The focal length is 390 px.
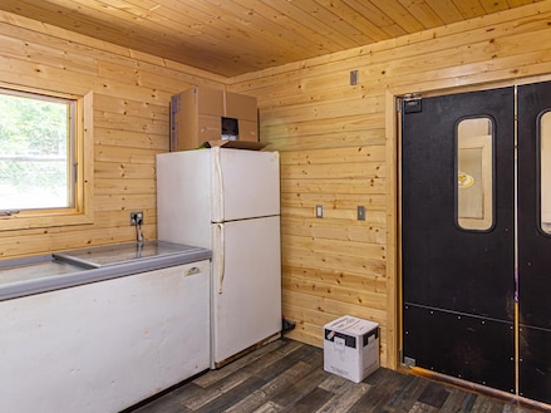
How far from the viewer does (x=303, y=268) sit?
3.53 meters

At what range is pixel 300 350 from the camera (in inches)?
133

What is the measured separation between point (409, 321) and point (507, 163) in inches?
52.1

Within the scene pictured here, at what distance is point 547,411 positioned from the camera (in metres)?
2.41

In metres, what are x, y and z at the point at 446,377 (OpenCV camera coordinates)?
(1.23, 1.23, 2.83)

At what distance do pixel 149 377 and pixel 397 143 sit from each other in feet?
7.78

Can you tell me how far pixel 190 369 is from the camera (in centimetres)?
282

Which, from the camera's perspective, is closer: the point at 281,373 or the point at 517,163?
the point at 517,163

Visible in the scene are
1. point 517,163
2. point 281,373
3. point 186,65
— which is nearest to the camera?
point 517,163

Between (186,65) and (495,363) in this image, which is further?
(186,65)

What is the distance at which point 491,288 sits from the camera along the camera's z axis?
2590mm

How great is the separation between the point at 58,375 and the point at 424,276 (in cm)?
241

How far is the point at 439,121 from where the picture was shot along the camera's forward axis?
2.75 m

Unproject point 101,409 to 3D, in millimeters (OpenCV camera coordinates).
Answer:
(-1014, 1184, 2320)

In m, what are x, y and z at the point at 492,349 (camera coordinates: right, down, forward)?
(1.45, 0.95, 2.61)

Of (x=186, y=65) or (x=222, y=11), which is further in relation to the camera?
(x=186, y=65)

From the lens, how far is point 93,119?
2.95 metres

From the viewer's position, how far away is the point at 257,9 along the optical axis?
2.45 m

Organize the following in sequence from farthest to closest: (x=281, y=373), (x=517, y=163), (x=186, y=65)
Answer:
(x=186, y=65) > (x=281, y=373) > (x=517, y=163)

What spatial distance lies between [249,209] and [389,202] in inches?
43.4

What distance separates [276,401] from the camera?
2.59 m

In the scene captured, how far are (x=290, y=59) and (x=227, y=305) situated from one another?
214cm

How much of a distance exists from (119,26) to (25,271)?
170 centimetres
